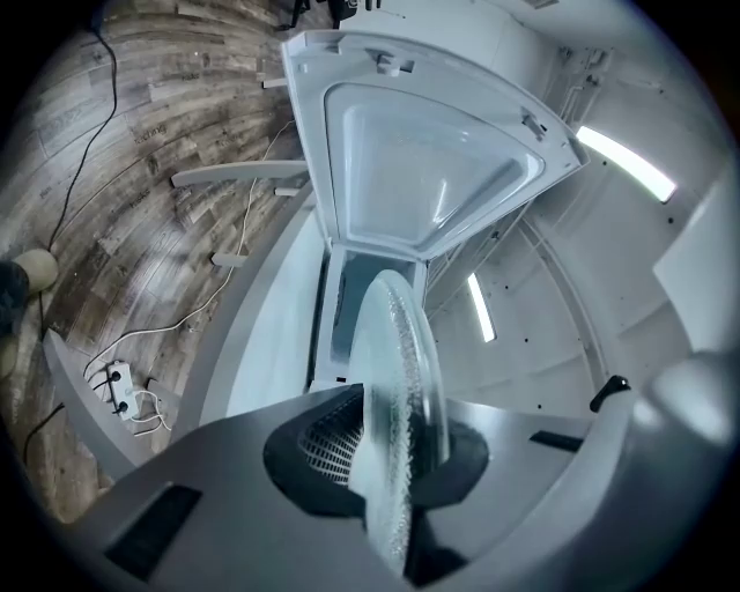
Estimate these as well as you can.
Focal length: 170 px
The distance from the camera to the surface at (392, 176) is seventeen centimetres.
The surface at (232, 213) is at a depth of eighty-six centimetres.
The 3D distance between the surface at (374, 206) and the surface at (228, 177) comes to sixty-two centimetres.
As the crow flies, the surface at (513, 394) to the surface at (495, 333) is one hundred twenty-two centimetres.
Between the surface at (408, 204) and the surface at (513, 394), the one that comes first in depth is the surface at (408, 204).
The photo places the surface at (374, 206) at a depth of twenty-four centimetres.
